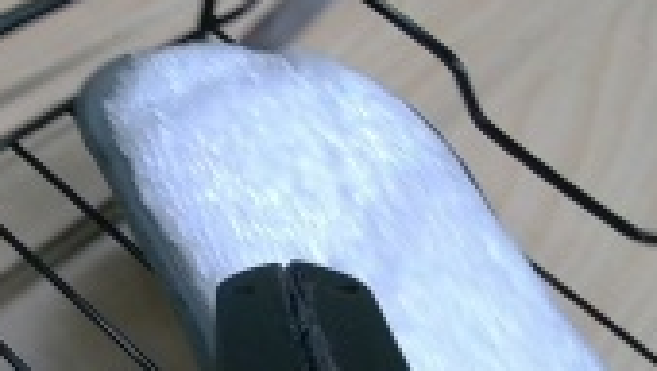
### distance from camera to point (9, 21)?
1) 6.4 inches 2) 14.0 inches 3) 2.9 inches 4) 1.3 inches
1

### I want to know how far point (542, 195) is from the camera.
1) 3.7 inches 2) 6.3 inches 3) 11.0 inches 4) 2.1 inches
3

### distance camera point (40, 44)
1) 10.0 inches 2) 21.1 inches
1

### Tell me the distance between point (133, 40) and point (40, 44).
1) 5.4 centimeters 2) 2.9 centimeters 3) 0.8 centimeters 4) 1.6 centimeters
2

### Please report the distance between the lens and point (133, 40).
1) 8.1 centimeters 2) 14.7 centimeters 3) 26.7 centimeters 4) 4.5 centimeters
3

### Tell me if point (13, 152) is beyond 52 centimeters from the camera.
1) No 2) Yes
1

